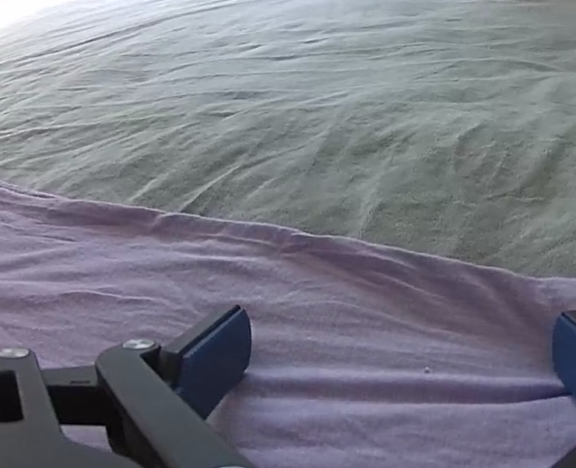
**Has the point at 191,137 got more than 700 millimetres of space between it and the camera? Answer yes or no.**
no

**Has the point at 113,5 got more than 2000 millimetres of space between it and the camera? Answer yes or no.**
no

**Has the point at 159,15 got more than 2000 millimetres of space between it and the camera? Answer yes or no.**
no

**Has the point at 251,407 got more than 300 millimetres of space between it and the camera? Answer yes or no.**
no

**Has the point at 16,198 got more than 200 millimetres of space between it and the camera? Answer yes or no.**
yes

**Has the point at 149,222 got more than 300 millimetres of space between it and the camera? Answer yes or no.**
no

